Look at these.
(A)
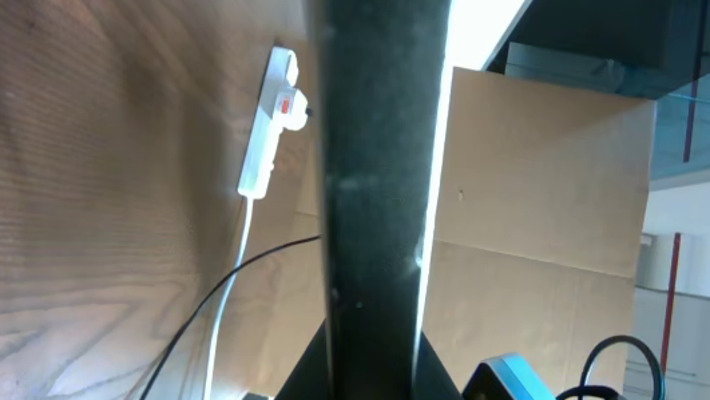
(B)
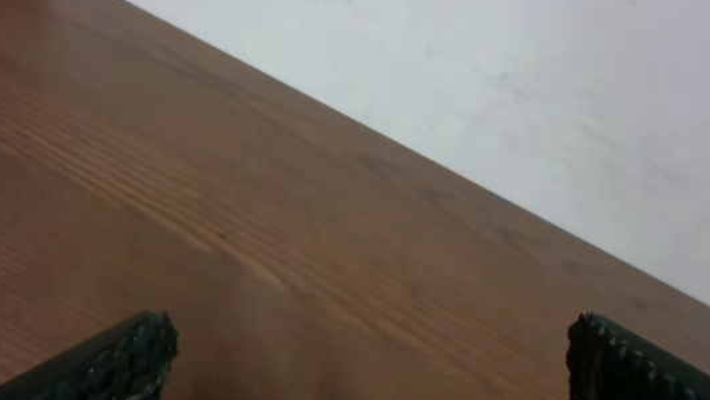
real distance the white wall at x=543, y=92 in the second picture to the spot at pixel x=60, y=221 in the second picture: 526 millimetres
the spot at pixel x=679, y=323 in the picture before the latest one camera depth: 2842 millimetres
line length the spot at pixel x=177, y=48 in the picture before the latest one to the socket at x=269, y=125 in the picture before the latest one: 224 millimetres
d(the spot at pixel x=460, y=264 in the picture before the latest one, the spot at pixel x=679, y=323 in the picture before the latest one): 2801 millimetres
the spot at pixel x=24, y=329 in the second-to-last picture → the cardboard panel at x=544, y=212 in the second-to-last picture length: 927 millimetres
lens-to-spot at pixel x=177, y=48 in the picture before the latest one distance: 351 millimetres
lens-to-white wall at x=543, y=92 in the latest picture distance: 545 millimetres
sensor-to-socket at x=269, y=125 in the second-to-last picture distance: 572 millimetres
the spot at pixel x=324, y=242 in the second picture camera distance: 383 millimetres
